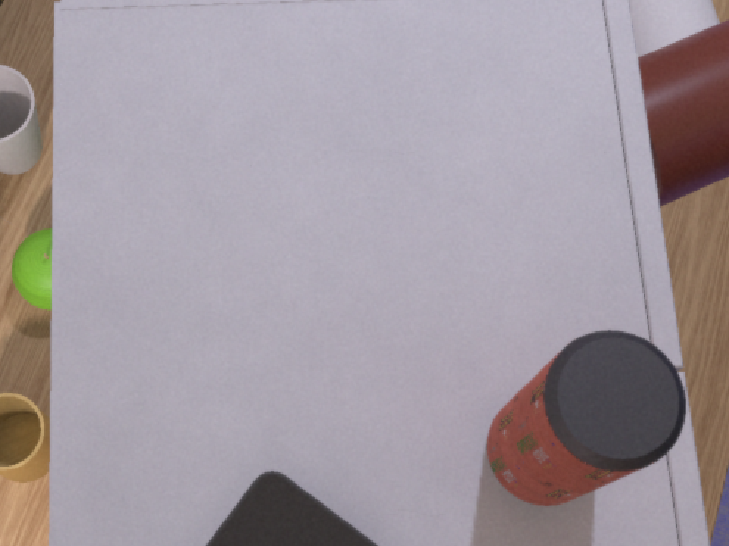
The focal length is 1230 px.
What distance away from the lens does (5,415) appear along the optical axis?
3.614ft

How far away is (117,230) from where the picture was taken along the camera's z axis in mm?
600

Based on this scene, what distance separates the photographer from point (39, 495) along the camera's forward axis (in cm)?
110.3

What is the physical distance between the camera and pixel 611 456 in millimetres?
450

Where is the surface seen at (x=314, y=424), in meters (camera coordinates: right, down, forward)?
(-0.024, 0.072, 0.580)

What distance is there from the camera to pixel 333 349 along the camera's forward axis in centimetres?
59.1

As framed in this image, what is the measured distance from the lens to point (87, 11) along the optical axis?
0.632 m

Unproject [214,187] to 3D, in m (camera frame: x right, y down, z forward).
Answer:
(-0.075, -0.043, 0.610)

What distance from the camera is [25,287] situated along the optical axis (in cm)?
109.9

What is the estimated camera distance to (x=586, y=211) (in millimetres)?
621

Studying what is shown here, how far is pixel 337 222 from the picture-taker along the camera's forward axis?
0.609 metres

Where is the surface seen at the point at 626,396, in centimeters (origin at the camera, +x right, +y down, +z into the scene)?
(9.6, 4.5, 45.7)
